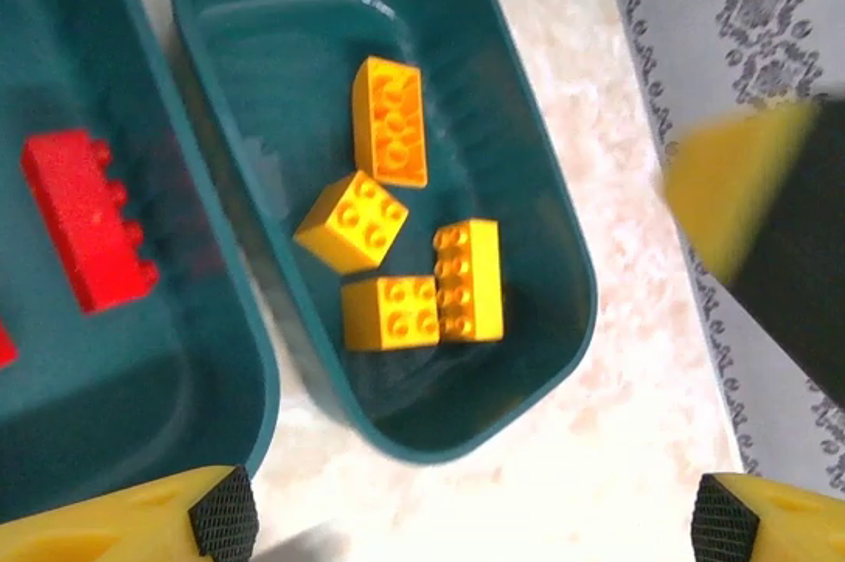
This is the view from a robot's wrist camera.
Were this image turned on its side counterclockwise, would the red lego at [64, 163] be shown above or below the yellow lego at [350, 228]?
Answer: Below
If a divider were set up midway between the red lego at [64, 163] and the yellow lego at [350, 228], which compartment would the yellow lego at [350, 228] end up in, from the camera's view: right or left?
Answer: Right
